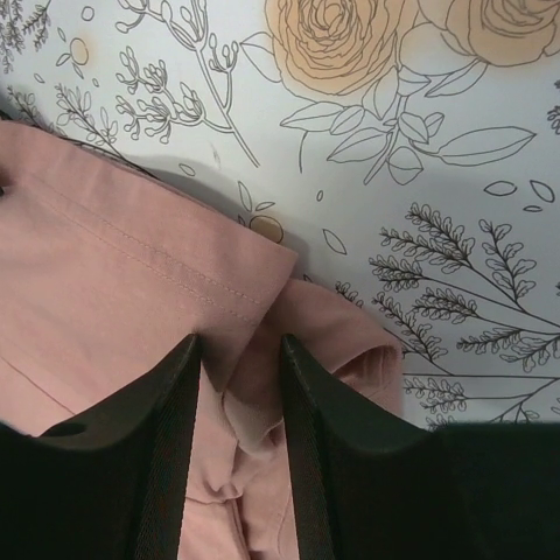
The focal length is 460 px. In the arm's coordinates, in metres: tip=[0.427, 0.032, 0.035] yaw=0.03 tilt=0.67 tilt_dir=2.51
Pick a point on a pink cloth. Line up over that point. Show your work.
Pink cloth: pixel (36, 298)
Going straight down, the gripper lands at: (239, 343)
Offset right in the image ≈ -0.111 m
Offset up in the image ≈ -0.016 m, ignoring height (the point only appears above the landing spot because of the viewpoint)
Image right, in the arm's axes = (cos(yaw), sin(yaw)) = (cos(0.03), sin(0.03)) = (1.000, 0.030)
Image up, in the arm's axes = (-sin(yaw), cos(yaw)) = (-0.030, 1.000)
Move = offset right × image right + offset up × image up = -0.111 × (1.000, 0.030) + (-0.016) × (-0.030, 1.000) = (-0.111, -0.019) m
Target = tip + move = (0.427, 0.032) + (-0.111, -0.019) = (0.316, 0.013) m
Distance to move = √((-0.111)² + (-0.019)²) = 0.113 m
Lined up before the move (within 0.02 m)? 0.113 ≥ 0.02, so no
